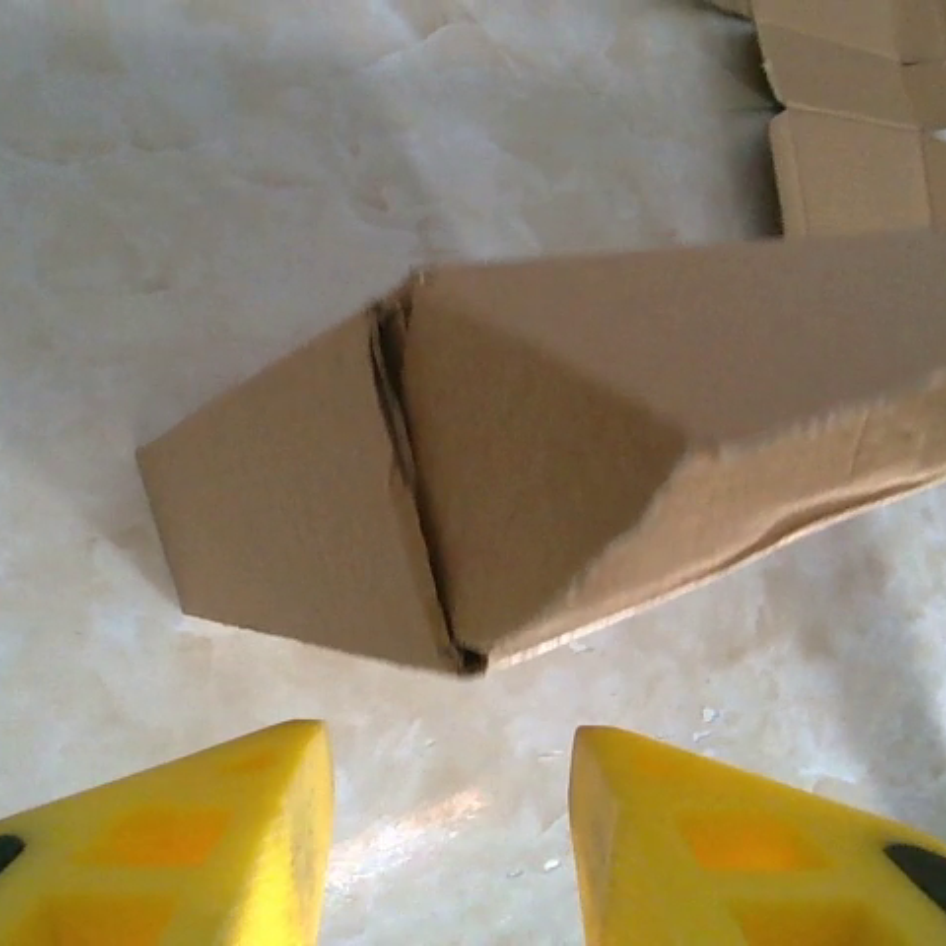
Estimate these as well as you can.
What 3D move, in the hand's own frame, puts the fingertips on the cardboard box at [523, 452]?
right: 0.008m, then up: 0.036m, then forward: 0.012m
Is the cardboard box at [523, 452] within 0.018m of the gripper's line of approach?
no
